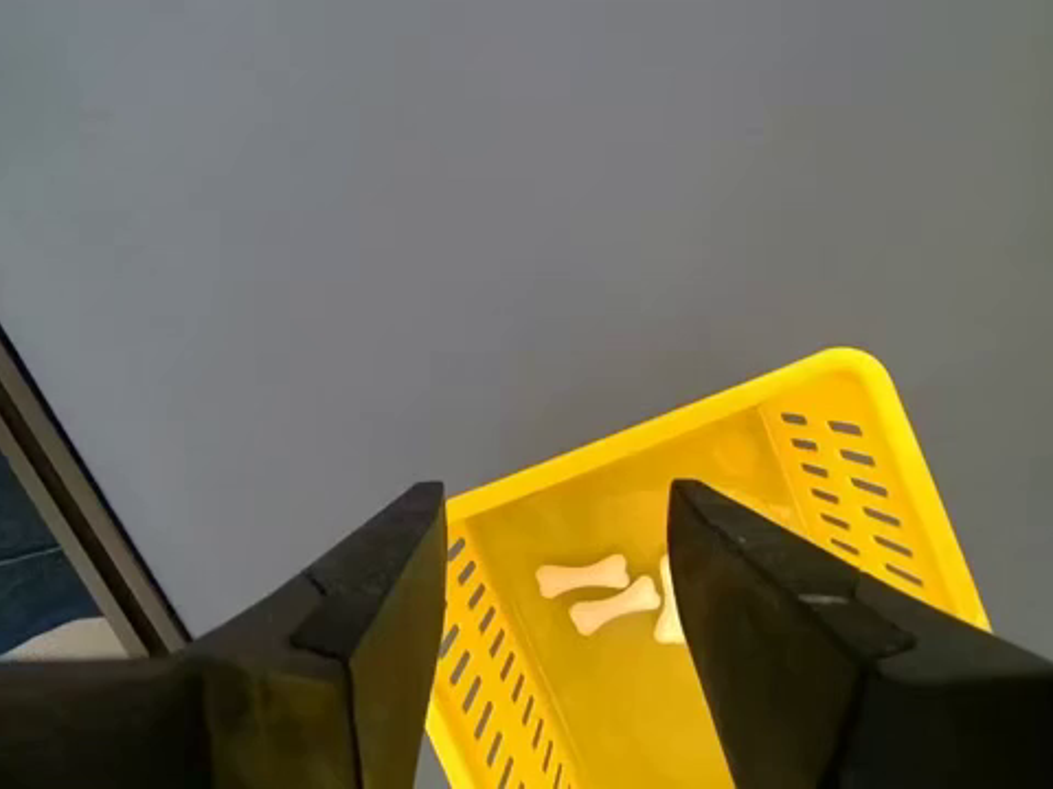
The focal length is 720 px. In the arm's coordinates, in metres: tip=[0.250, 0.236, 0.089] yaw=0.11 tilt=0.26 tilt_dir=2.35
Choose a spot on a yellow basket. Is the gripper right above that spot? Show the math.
Yellow basket: at (567, 711)
Going straight down, the gripper lands at: (580, 462)
Error right in the image ~ -0.005 m
Error up in the image ~ -0.090 m
Image right, in the arm's axes = (cos(yaw), sin(yaw)) = (cos(0.11), sin(0.11)) = (0.994, 0.110)
Image up, in the arm's axes = (-sin(yaw), cos(yaw)) = (-0.110, 0.994)
Move = error right * image right + error up * image up = -0.005 * (0.994, 0.110) + (-0.090) * (-0.110, 0.994) = (0.005, -0.090) m
Goal = tip + move = (0.250, 0.236) + (0.005, -0.090) = (0.255, 0.146) m
Distance to move = sqrt(0.005**2 + (-0.090)**2) = 0.090 m
Lined up (within 0.02 m)? 0.090 >= 0.02, so no
